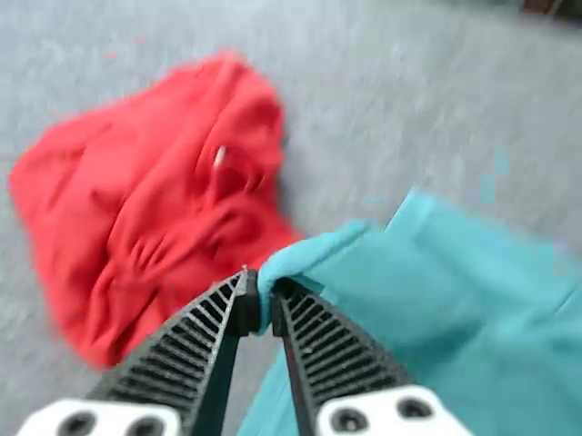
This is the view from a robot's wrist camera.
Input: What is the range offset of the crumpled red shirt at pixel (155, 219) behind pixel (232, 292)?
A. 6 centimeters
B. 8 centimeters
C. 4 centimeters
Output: B
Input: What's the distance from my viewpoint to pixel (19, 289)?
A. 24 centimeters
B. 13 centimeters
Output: A
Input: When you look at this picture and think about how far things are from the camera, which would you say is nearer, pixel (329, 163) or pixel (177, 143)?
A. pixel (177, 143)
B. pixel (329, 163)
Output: A
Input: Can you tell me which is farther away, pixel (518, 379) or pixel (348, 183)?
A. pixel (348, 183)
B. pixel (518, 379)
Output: A
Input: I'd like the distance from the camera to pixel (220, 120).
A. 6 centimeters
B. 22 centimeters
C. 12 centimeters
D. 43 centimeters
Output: B
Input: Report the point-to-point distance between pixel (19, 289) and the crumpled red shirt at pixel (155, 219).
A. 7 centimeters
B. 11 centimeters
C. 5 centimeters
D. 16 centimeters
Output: B
